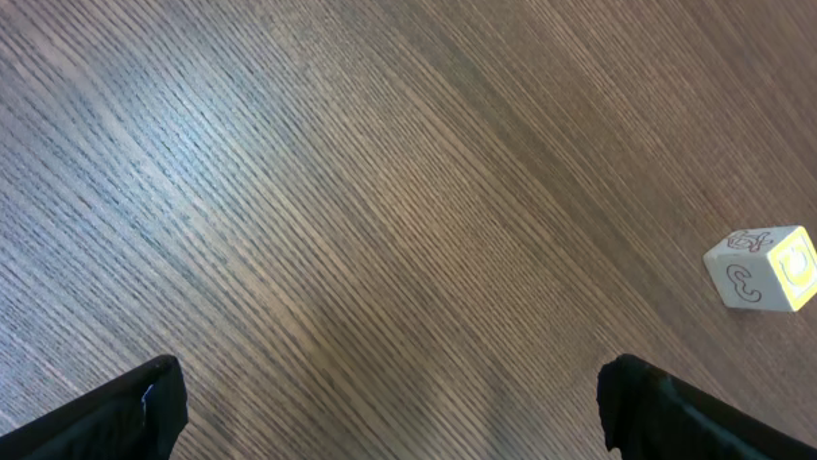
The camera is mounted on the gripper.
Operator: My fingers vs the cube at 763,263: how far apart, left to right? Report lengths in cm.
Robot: right by 16.4 cm
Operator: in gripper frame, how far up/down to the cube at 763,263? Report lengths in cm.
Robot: down by 3.0 cm
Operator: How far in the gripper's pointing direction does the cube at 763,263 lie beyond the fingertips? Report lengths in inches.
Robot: 3.8 in
